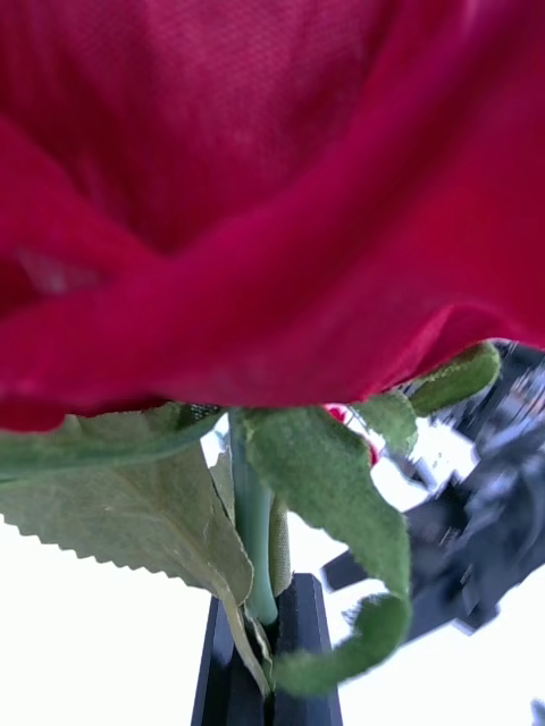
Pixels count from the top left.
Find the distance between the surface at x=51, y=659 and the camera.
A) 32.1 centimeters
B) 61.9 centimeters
A) 32.1 centimeters
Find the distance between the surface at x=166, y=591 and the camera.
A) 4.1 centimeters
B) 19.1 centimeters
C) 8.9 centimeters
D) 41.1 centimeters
D) 41.1 centimeters
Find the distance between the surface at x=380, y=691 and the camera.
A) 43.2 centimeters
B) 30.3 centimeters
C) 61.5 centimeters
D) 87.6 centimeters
A) 43.2 centimeters
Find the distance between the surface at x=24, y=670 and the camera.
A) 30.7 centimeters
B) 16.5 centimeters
A) 30.7 centimeters
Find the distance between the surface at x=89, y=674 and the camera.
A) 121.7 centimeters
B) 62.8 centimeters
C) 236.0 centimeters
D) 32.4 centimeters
D) 32.4 centimeters
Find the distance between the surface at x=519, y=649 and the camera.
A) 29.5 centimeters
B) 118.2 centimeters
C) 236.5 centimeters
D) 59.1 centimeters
D) 59.1 centimeters
